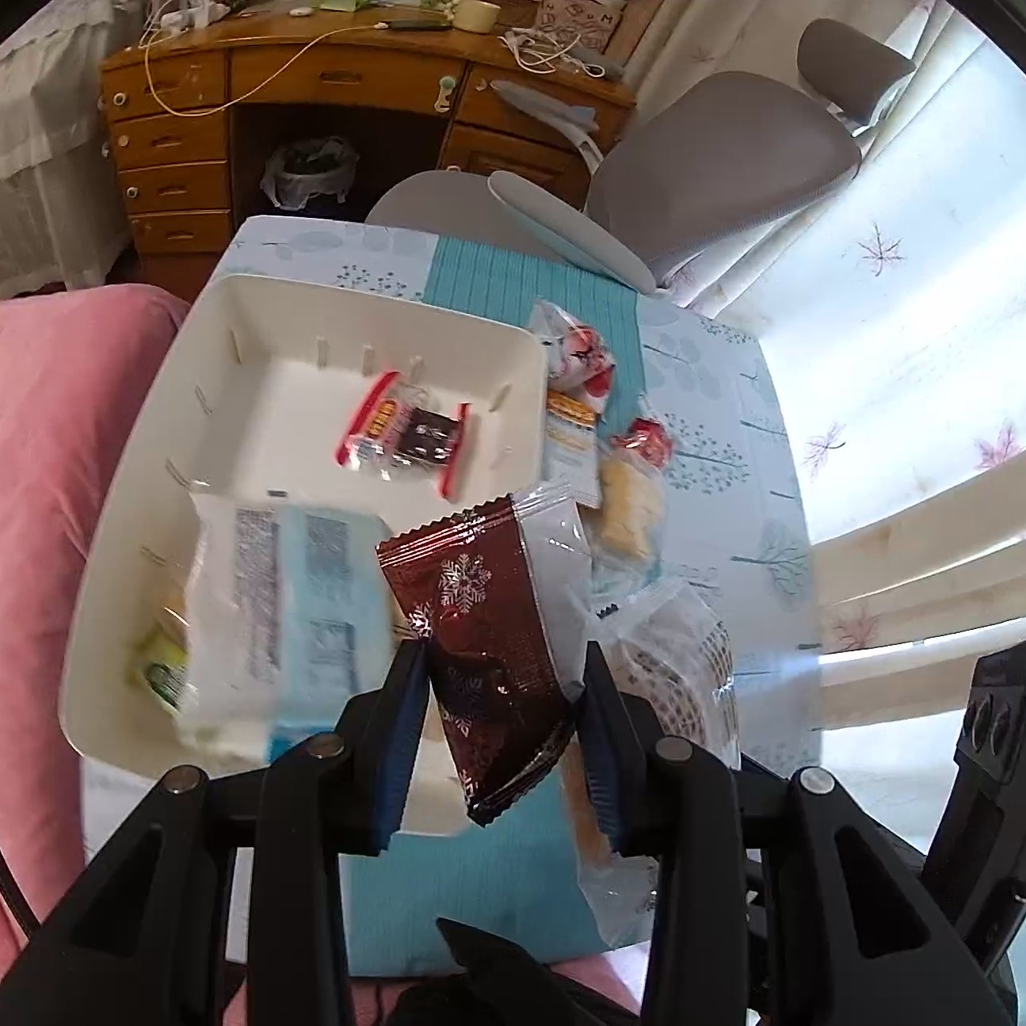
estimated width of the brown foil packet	28 mm
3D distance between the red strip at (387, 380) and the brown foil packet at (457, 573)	297 mm
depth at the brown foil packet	108 mm
